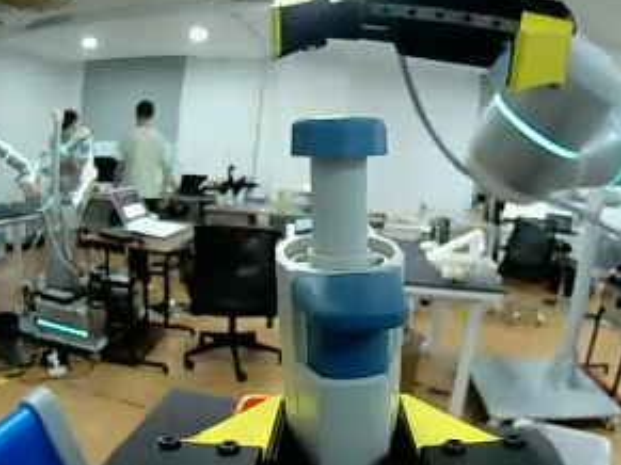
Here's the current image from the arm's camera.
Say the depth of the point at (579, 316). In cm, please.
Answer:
219.7 cm
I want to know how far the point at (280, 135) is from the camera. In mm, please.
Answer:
5297 mm
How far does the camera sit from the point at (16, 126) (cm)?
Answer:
458.5 cm
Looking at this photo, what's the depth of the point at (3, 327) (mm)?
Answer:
2049 mm
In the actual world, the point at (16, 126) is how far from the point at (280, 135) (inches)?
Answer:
131.3 in
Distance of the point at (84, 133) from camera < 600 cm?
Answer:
yes
